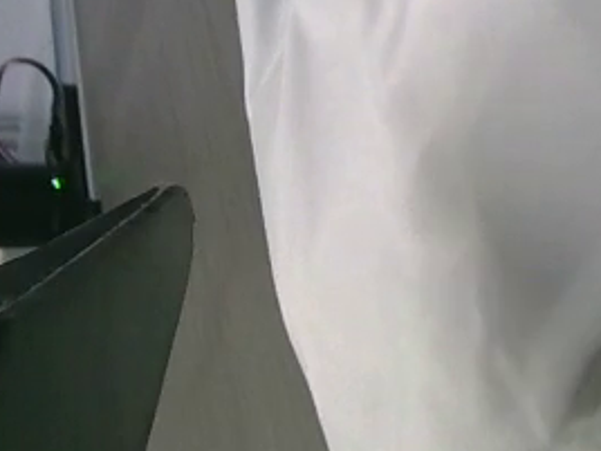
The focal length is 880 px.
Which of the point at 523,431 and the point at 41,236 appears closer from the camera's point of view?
the point at 523,431

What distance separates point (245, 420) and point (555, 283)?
0.238 metres

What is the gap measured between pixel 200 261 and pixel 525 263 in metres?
0.283

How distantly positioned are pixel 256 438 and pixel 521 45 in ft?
0.778

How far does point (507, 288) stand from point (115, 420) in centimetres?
5.6

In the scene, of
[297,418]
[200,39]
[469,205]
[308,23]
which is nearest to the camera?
[469,205]

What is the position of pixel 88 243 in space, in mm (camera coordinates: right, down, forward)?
(-26, 2, 118)

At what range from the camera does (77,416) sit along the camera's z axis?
0.110 metres

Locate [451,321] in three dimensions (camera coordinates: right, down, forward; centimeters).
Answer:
(2.4, 1.5, 14.2)

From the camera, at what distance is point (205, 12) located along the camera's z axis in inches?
15.73

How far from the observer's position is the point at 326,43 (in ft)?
0.640

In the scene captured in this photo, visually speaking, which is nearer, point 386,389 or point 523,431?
point 523,431

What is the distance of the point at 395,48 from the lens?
0.171 m

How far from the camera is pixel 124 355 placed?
12.3 centimetres

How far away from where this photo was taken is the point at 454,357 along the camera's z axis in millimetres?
141

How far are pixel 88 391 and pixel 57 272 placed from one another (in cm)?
1.5

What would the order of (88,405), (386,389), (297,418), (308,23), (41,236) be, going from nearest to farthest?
(88,405) → (386,389) → (308,23) → (297,418) → (41,236)

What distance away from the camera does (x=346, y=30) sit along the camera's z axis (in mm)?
189

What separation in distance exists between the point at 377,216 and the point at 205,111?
0.787 feet

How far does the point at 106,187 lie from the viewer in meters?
0.597

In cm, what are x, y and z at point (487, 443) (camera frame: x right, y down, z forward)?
(2.8, 3.3, 13.5)

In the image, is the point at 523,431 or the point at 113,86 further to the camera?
the point at 113,86

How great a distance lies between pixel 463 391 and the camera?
0.453 ft
